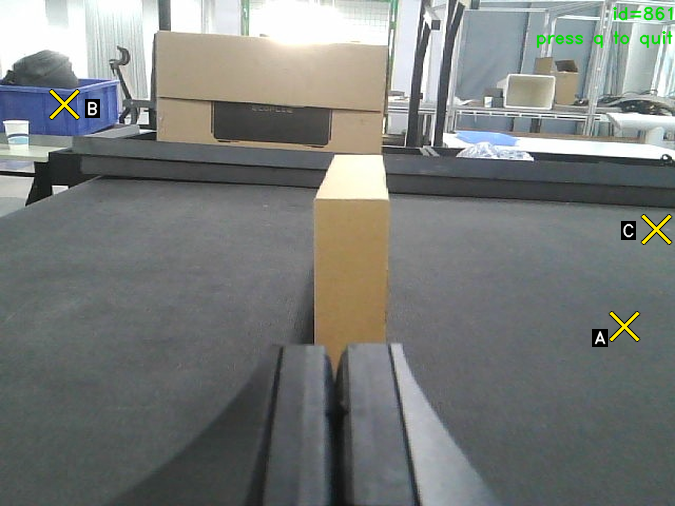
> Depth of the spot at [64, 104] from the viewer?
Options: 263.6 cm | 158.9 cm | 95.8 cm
158.9 cm
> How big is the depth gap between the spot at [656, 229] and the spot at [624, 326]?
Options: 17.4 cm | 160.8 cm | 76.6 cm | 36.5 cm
36.5 cm
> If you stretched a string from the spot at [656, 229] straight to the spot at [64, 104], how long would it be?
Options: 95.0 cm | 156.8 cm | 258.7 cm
156.8 cm
